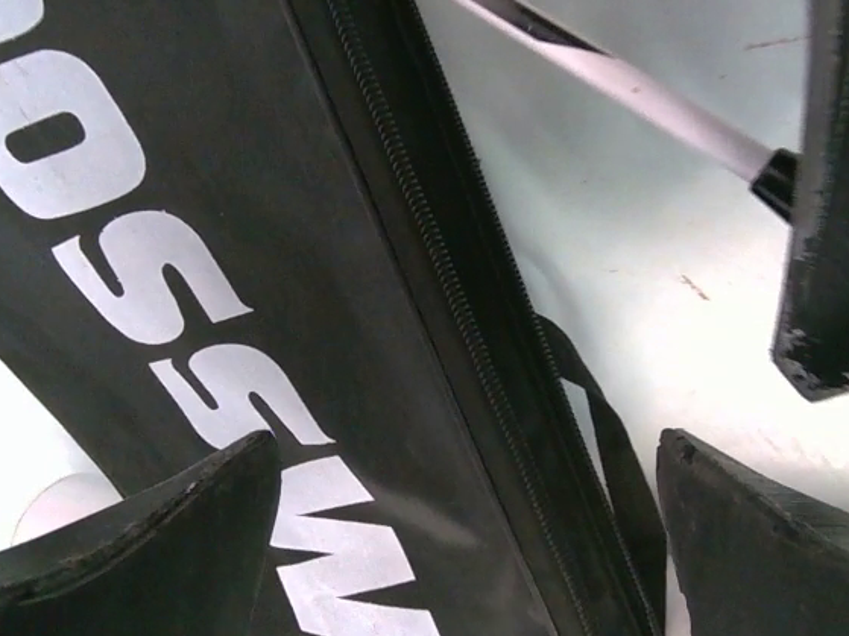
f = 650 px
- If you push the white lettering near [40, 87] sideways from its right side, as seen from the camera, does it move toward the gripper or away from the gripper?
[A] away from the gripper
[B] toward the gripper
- A
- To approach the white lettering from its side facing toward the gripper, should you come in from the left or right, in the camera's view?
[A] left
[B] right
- B
